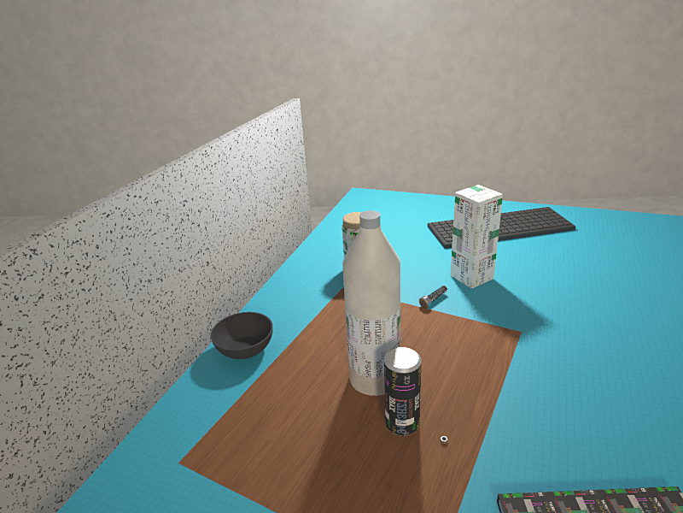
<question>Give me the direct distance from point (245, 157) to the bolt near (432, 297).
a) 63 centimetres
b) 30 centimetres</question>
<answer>a)</answer>
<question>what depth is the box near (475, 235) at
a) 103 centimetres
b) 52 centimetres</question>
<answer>a)</answer>
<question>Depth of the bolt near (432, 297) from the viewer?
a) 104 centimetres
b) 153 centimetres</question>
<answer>a)</answer>
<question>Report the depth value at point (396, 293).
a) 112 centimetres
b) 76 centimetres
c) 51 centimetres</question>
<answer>b)</answer>
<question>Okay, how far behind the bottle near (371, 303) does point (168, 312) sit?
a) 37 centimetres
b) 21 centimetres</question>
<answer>a)</answer>
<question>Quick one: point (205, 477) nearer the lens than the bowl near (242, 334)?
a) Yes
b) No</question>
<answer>a)</answer>
